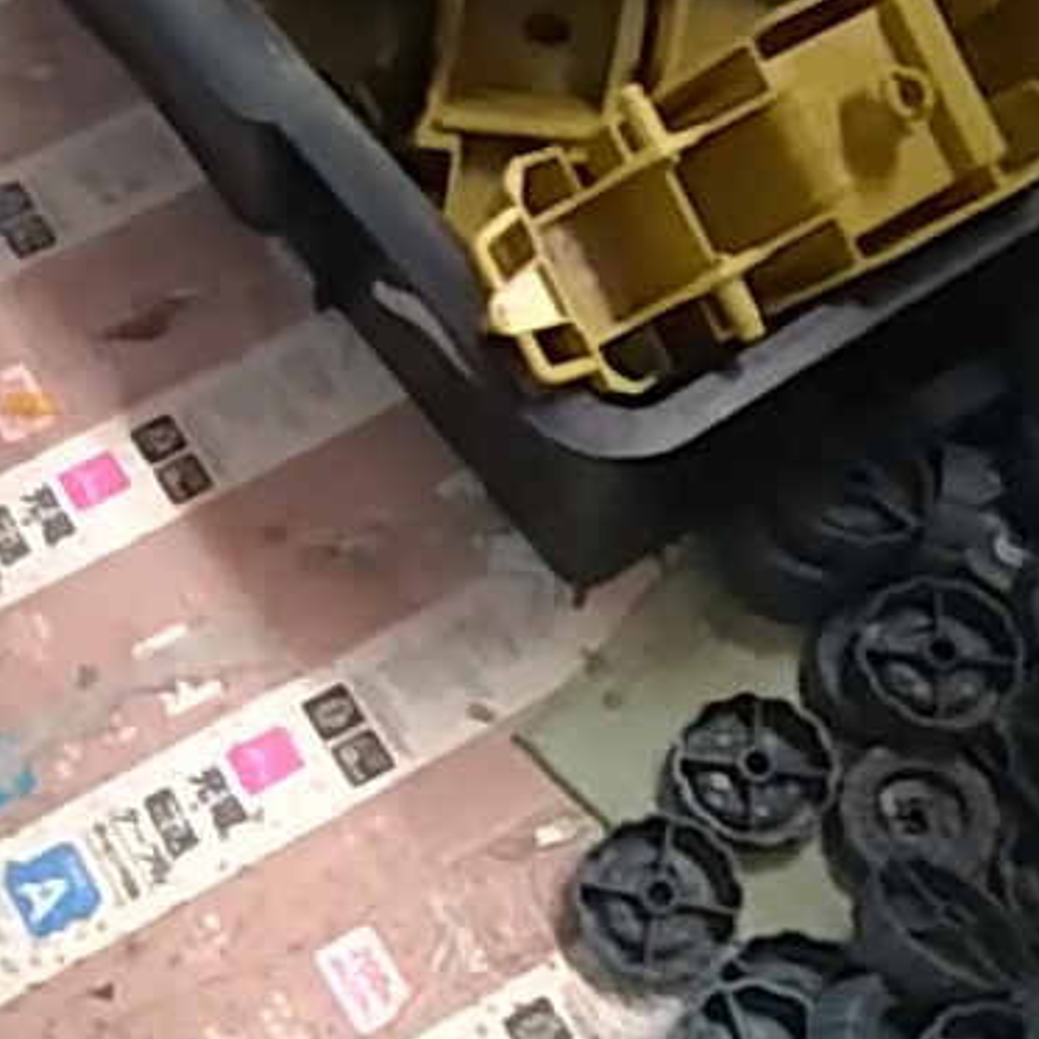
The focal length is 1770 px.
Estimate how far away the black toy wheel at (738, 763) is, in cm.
43.5
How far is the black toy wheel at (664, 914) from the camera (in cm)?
42.3
